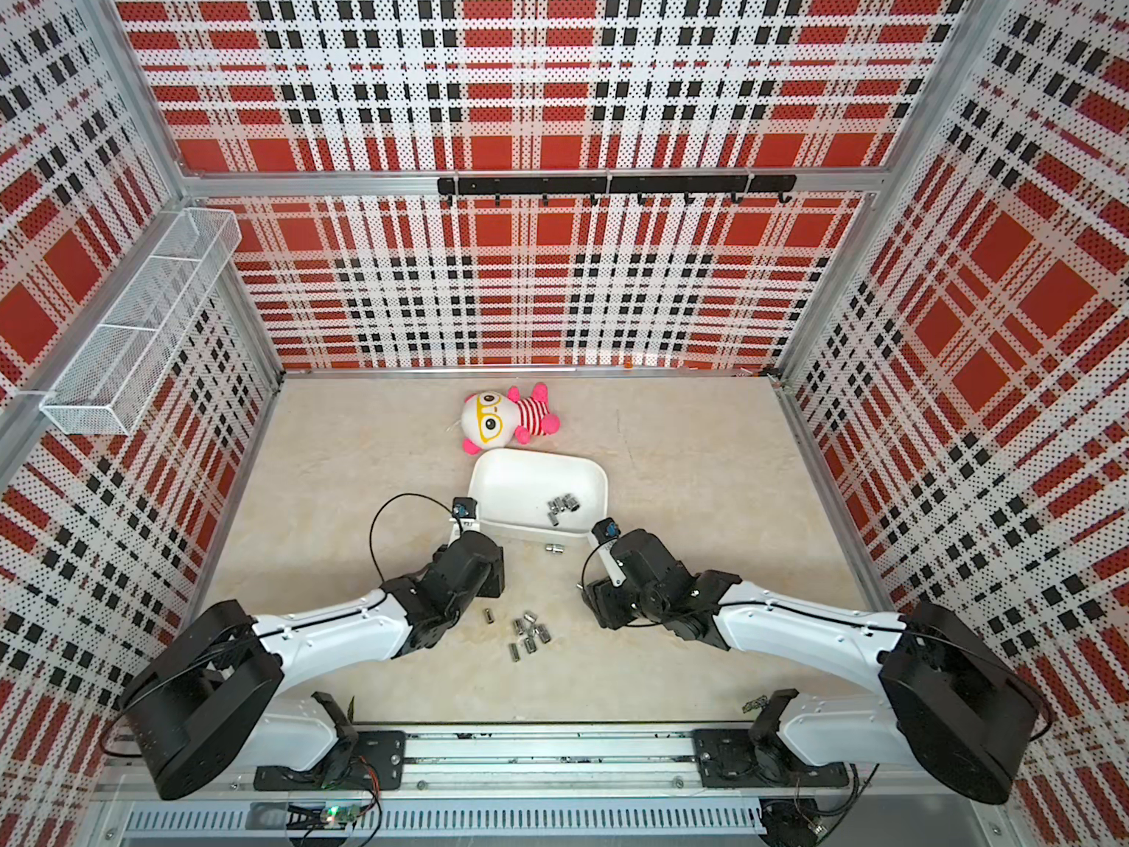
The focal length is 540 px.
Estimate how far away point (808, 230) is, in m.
1.005
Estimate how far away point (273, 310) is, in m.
1.156
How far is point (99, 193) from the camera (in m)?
0.754
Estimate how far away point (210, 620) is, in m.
0.465
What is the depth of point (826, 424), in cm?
113.6
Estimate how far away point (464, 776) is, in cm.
74.6
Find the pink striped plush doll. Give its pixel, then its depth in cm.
(490, 419), 105.3 cm
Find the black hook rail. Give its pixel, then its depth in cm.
(494, 187), 89.8 cm
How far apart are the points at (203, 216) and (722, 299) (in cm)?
99.9
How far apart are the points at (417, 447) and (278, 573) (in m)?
0.343
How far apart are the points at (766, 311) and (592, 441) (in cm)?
47.2
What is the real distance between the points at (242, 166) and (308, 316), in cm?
33.5
